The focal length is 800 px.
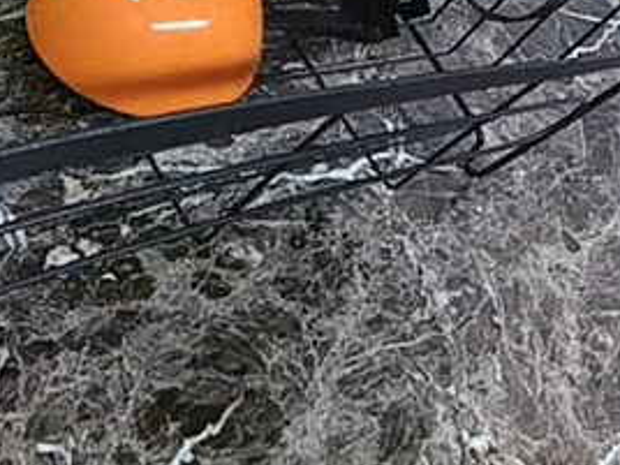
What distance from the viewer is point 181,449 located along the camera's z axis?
1.031ft

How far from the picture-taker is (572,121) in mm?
569

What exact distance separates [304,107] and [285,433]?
17.2 cm

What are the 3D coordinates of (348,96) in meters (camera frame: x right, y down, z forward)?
(0.011, -0.040, 0.228)

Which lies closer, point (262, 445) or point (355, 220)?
point (262, 445)

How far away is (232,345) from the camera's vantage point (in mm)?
349

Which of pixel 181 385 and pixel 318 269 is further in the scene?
pixel 318 269

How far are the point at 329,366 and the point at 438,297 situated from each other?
0.086 metres

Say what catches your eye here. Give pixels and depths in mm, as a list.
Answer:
- orange bowl [144, 12]: 329 mm

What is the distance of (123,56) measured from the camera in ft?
1.095

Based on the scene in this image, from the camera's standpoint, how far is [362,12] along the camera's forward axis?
1.263 ft

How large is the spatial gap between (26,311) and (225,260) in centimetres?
9.8

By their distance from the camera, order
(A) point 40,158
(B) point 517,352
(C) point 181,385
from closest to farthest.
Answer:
(A) point 40,158
(C) point 181,385
(B) point 517,352

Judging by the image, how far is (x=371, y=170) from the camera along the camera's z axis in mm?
446

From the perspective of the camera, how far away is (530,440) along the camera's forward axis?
409mm

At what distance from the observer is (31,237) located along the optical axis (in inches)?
12.88

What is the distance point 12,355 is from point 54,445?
40 mm

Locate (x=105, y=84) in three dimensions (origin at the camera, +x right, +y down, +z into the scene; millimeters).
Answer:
(-89, -67, 341)
